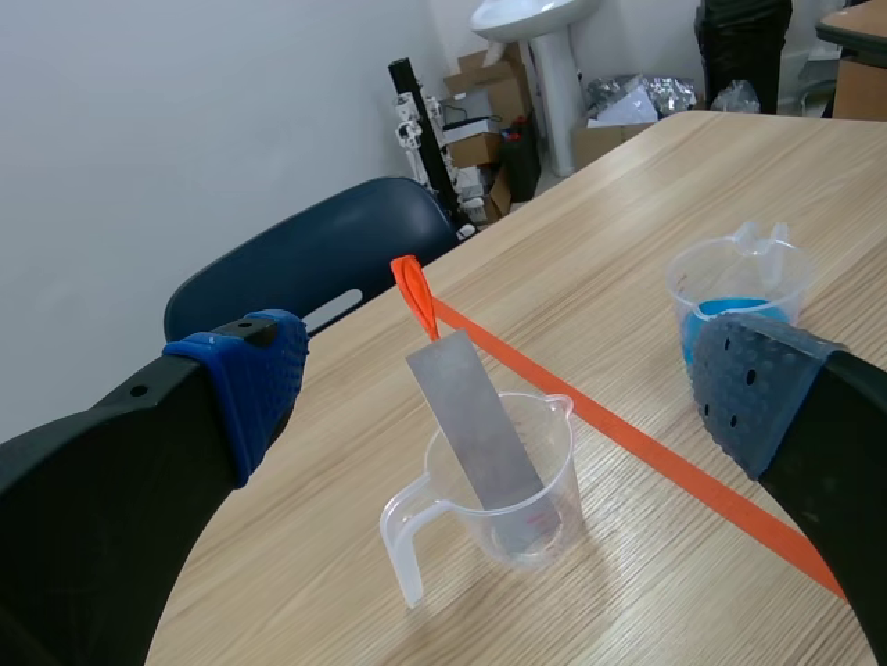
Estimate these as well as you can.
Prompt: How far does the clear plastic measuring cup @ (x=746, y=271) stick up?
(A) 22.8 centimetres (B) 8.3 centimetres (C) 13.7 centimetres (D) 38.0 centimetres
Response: (B) 8.3 centimetres

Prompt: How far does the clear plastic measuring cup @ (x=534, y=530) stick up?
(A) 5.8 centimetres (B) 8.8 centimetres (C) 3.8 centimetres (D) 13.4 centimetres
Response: (B) 8.8 centimetres

